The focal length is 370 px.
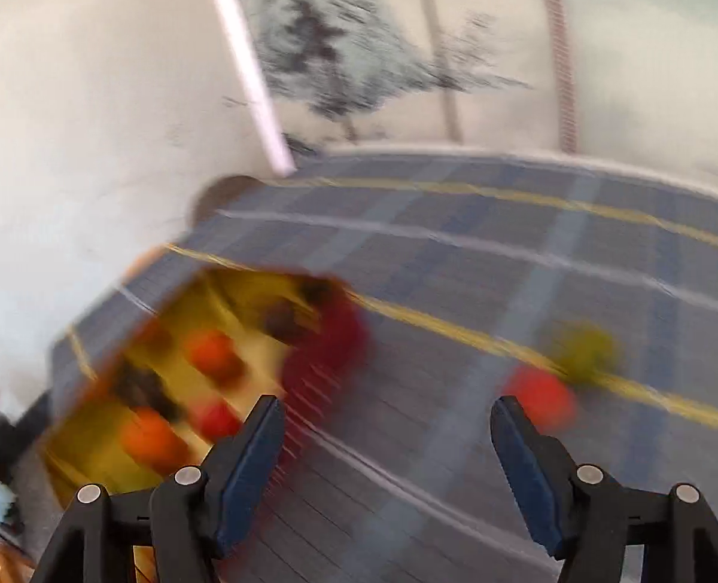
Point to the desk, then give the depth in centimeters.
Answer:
(659, 318), 20.0 centimeters

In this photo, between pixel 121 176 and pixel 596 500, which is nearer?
pixel 596 500

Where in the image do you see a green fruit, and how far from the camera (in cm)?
(584, 348), 17.4 cm

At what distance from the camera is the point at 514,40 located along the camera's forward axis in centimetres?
69.8

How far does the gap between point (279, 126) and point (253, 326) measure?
66.70 inches

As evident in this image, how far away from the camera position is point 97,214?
1336 millimetres

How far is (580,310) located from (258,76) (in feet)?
6.113

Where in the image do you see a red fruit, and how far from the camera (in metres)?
[539,393], 0.167 metres

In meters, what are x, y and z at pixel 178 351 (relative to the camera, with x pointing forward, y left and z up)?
(0.317, 0.172, -0.055)

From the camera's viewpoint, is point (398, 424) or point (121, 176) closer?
point (398, 424)

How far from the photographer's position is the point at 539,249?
299mm

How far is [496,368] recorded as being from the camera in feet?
0.711

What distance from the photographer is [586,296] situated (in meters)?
0.240

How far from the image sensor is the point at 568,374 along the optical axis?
18.0 centimetres

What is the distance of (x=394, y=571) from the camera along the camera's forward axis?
13.7 cm

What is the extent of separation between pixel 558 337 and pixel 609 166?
0.351 metres

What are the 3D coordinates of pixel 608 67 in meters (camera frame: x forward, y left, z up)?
(0.538, -0.513, 0.486)

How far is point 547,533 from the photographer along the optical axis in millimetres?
57

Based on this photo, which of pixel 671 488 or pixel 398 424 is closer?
pixel 671 488

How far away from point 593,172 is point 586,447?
39.3 cm
